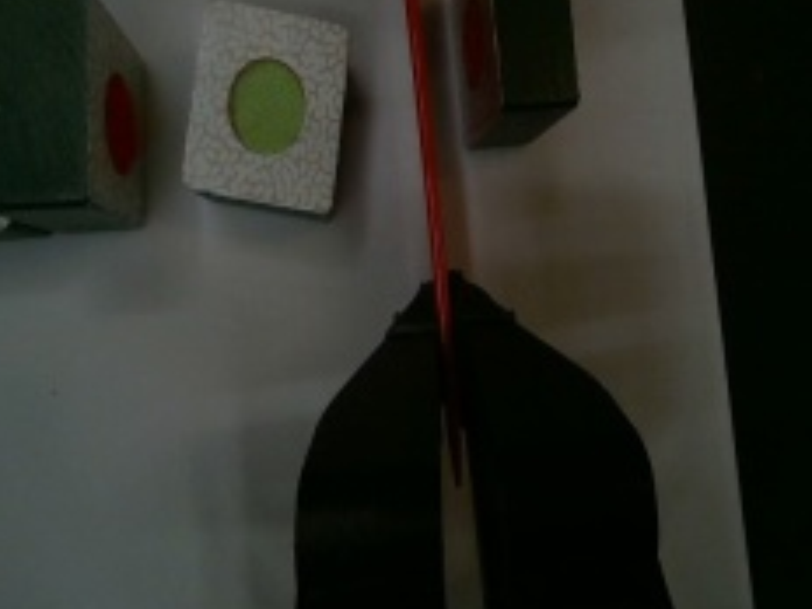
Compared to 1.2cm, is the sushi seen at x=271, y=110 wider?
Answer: yes
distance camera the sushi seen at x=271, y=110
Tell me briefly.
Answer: 11.7cm, roughly.
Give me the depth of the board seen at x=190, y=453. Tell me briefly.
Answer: Maybe 13.4cm.
